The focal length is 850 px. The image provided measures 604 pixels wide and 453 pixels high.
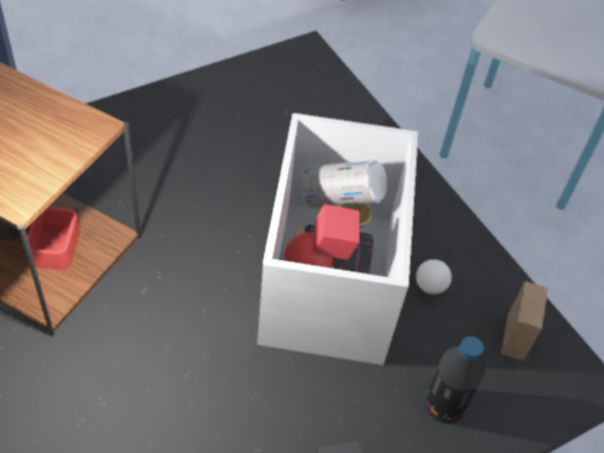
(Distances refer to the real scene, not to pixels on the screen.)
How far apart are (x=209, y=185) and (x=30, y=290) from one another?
0.372 m

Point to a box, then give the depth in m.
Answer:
(524, 321), 1.289 m

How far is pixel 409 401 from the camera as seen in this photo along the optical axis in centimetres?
130.1

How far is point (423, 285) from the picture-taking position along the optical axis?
1397 mm

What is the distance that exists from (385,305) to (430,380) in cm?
19.3

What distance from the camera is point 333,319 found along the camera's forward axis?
49.37 inches

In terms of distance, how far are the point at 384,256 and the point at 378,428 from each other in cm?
31.7

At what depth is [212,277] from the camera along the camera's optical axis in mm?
1411

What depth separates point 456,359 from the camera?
1.181 meters

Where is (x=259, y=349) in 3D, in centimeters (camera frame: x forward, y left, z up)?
(133.5, 6.7, -19.4)

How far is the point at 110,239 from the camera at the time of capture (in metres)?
1.429

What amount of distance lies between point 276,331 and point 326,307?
11.0cm

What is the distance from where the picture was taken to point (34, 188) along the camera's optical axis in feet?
3.757

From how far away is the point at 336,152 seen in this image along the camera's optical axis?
1.397 m

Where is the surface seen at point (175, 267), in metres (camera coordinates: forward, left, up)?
(1.417, 0.213, -0.070)
